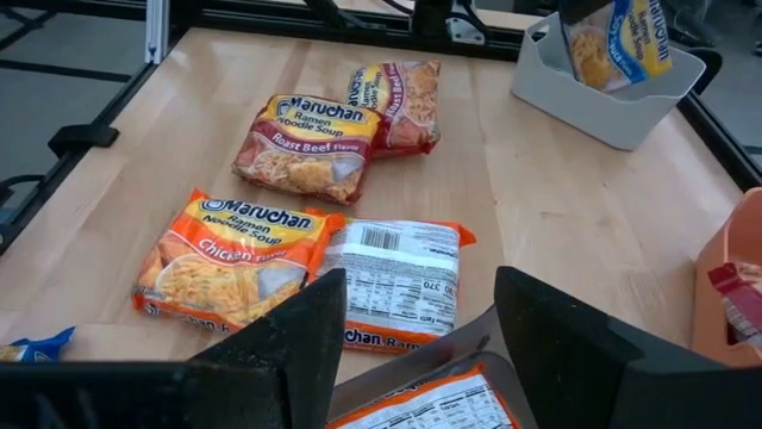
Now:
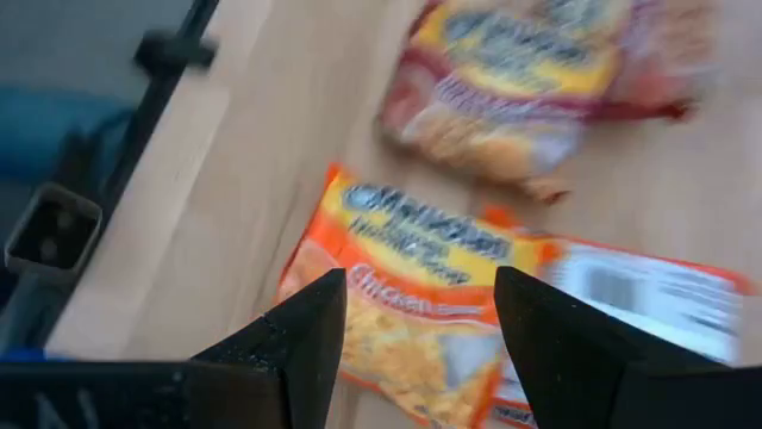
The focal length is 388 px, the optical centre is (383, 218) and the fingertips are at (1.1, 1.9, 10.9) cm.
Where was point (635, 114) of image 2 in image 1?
[403, 152]
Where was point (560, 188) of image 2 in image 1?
[353, 190]
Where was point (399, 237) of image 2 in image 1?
[236, 224]
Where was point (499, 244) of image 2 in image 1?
[303, 221]
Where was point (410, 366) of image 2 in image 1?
[236, 293]
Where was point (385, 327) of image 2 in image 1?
[220, 274]
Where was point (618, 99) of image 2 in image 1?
[389, 143]
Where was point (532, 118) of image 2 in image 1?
[329, 152]
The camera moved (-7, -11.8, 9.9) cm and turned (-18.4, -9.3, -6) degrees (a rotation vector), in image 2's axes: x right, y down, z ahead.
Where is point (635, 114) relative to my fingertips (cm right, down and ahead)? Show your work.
Match in image 1: (403, 152)
Lens distortion: small
Without the rotation = (403, 152) rotated by (18.4, 9.3, 6) degrees = (489, 14)
Disparity in x = 489 − 635 = -146 px
Pixels from centre = 489 − 383 = 106 px
Depth = (focal length × move right − pixels from centre × move ahead) / disparity = (388 × (-7) − 106 × 9.9) / (-146) = (-2716 − 1049.4) / (-146) = -3765.4 / (-146) = 25.8 cm
Right of the camera ≈ 17.0 cm
Down from the camera ≈ -7.0 cm
From the fingertips = (right, down, depth) − fingertips = (17.0, -7.0, 25.8) − (1.1, 1.9, 10.9) = (15.9, -8.9, 14.9) cm
Would closing now pinch that exact spot? no
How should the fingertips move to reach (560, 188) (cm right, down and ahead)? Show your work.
Match in image 1: (353, 190)
Lens distortion: small
Without the rotation = (353, 190) rotated by (18.4, 9.3, 6) degrees = (427, 57)
Disparity in x = 427 − 560 = -133 px
Pixels from centre = 427 − 383 = 44 px
Depth = (focal length × move right − pixels from centre × move ahead) / disparity = (388 × (-7) − 44 × 9.9) / (-133) = (-2716 − 435.6) / (-133) = -3151.6 / (-133) = 23.7 cm
Right of the camera = (x − centre x) × depth / focal length = (560 − 383) × 23.7 / 388 = 10.8 cm
Down from the camera = (y − centre y) × depth / focal length = (188 − 218) × 23.7 / 388 = -1.8 cm
From the fingertips = (right, down, depth) − fingertips = (10.8, -1.8, 23.7) − (1.1, 1.9, 10.9) = (9.7, -3.7, 12.8) cm
Would closing now pinch that exact spot? no
